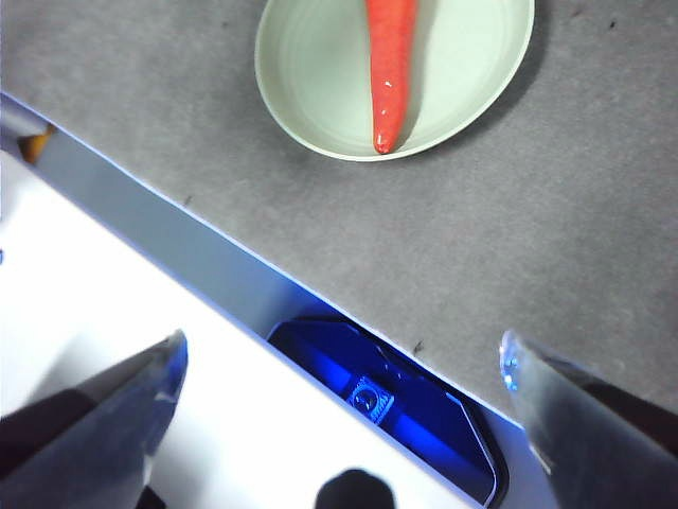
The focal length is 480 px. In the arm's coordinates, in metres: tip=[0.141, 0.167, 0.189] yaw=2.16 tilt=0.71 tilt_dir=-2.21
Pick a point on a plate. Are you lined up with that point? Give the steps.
Plate: pixel (311, 52)
Going straight down, the gripper lands at: (425, 375)
Gap right in the image ≈ -0.080 m
Gap up in the image ≈ 0.249 m
Image right, in the arm's axes = (cos(yaw), sin(yaw)) = (cos(2.16), sin(2.16)) = (-0.556, 0.831)
Image up, in the arm's axes = (-sin(yaw), cos(yaw)) = (-0.831, -0.556)
Move = gap right × image right + gap up × image up = -0.080 × (-0.556, 0.831) + 0.249 × (-0.831, -0.556) = (-0.162, -0.205) m
Goal = tip + move = (0.141, 0.167) + (-0.162, -0.205) = (-0.021, -0.038) m
Length of the move = √((-0.162)² + (-0.205)²) = 0.261 m
Lined up (within 0.02 m)? 0.261 ≥ 0.02, so no
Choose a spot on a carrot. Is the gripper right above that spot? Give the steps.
Carrot: pixel (389, 16)
Going straight down, the gripper lands at: (425, 375)
Gap right in the image ≈ -0.011 m
Gap up in the image ≈ 0.234 m
Image right, in the arm's axes = (cos(yaw), sin(yaw)) = (cos(2.16), sin(2.16)) = (-0.556, 0.831)
Image up, in the arm's axes = (-sin(yaw), cos(yaw)) = (-0.831, -0.556)
Move = gap right × image right + gap up × image up = -0.011 × (-0.556, 0.831) + 0.234 × (-0.831, -0.556) = (-0.188, -0.139) m
Goal = tip + move = (0.141, 0.167) + (-0.188, -0.139) = (-0.047, 0.028) m
Length of the move = √((-0.188)² + (-0.139)²) = 0.234 m
Lined up (within 0.02 m)? 0.234 ≥ 0.02, so no
